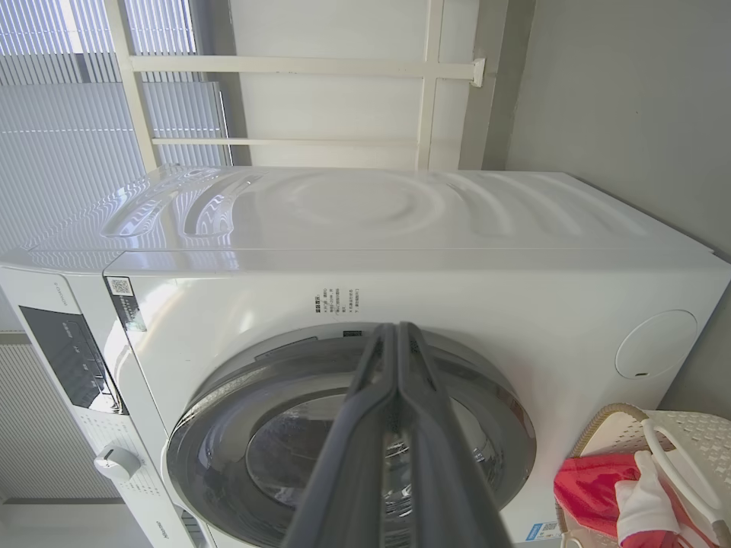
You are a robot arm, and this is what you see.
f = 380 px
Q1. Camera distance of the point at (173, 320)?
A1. 386 millimeters

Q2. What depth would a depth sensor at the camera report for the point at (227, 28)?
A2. 913 millimeters

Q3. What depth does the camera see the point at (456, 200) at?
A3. 552 millimeters

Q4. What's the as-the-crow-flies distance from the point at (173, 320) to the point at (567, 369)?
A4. 435 millimeters

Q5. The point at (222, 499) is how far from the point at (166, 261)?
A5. 329 millimeters

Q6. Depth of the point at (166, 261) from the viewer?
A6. 388 millimeters

